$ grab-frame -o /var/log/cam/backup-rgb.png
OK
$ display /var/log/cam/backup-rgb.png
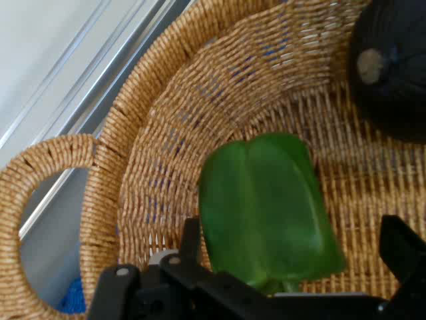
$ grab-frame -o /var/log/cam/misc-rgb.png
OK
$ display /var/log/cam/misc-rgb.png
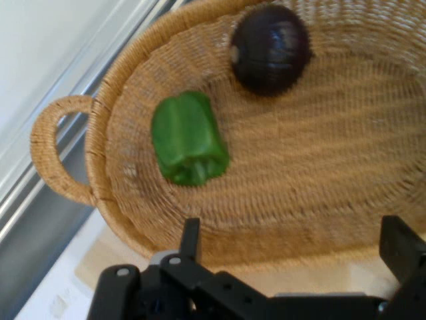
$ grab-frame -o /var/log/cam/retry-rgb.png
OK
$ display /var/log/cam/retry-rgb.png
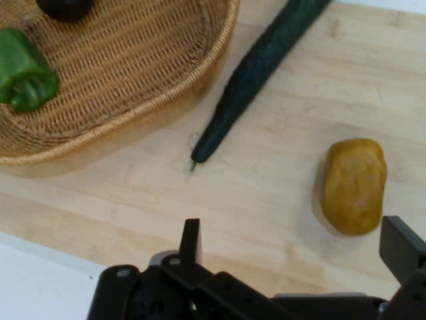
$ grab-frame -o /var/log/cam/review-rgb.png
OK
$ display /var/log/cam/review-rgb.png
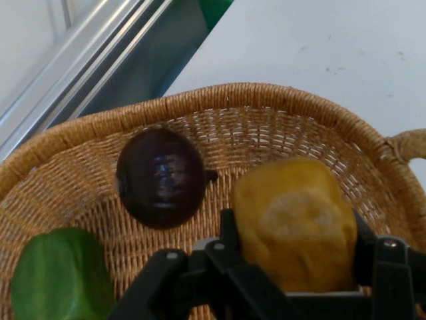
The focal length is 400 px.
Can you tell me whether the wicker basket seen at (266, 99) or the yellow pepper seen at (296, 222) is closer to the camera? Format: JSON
{"estimate": "yellow pepper"}
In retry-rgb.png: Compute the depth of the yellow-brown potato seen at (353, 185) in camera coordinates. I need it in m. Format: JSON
{"estimate_m": 0.366}
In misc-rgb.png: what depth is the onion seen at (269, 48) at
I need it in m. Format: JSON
{"estimate_m": 0.350}
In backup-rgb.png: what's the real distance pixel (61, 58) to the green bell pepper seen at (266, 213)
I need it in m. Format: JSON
{"estimate_m": 0.263}
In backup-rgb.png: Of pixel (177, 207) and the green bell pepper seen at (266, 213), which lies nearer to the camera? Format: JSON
{"estimate": "green bell pepper seen at (266, 213)"}
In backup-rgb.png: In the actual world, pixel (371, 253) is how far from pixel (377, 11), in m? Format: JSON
{"estimate_m": 0.128}
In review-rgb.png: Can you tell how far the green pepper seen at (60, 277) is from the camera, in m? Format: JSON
{"estimate_m": 0.291}
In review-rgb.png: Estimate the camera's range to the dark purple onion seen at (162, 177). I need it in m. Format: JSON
{"estimate_m": 0.297}
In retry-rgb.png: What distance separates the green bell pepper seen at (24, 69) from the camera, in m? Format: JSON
{"estimate_m": 0.428}
